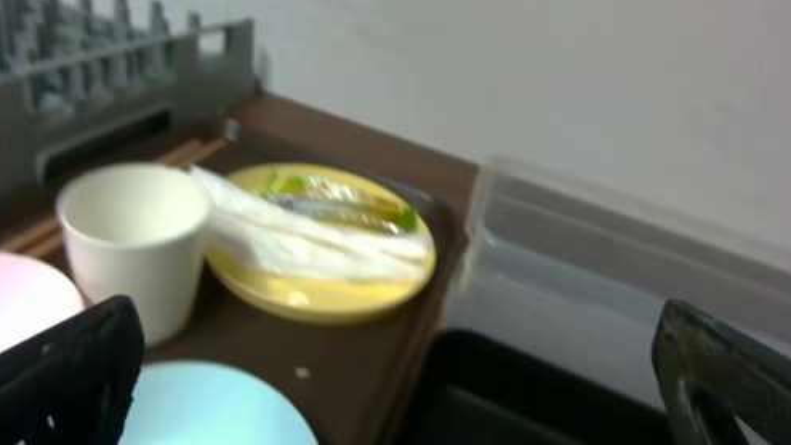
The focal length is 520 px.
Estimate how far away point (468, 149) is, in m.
0.626
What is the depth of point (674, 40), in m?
0.522
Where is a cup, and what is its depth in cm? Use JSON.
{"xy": [133, 207], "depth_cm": 30.6}
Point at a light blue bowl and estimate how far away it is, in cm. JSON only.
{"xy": [200, 402], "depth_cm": 24.3}
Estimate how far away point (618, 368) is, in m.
0.306
